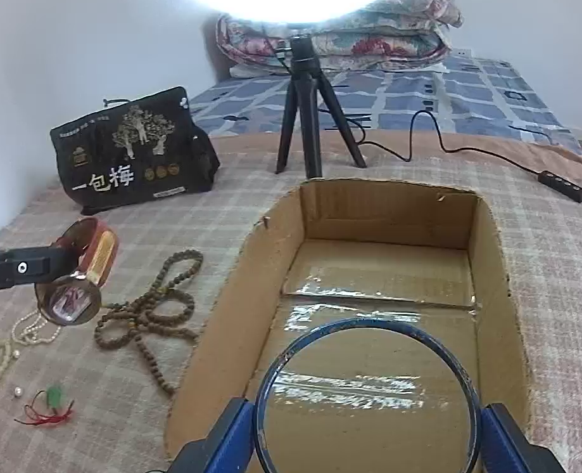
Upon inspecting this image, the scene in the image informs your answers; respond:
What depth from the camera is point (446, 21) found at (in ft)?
3.17

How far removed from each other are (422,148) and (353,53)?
71.7cm

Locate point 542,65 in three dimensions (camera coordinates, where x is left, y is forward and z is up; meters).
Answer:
(-1.007, 1.299, 0.787)

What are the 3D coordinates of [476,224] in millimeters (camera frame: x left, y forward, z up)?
(-153, 300, 13)

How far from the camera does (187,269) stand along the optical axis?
15.12 inches

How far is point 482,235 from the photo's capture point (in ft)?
0.93

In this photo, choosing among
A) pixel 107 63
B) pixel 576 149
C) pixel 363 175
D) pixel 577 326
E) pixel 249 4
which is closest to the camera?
pixel 577 326

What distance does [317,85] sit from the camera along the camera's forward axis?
416mm

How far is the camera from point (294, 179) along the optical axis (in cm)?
51.1

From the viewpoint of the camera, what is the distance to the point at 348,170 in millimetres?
517

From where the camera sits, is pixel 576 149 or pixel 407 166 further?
pixel 576 149

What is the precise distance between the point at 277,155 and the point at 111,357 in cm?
38.2

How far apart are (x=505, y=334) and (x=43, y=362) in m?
0.40

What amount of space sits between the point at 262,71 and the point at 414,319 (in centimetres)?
113.1

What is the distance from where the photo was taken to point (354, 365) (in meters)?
0.25

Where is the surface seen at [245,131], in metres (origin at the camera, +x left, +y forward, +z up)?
(0.092, 0.731, 0.202)

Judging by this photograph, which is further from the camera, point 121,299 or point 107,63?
point 107,63

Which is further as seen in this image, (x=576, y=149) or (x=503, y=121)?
(x=503, y=121)

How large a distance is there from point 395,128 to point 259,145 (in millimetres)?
241

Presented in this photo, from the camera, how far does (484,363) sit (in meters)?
0.22

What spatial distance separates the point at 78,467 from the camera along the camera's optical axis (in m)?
0.22

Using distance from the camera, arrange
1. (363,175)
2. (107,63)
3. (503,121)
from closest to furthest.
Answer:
(363,175) → (503,121) → (107,63)

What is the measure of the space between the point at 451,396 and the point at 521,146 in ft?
1.58
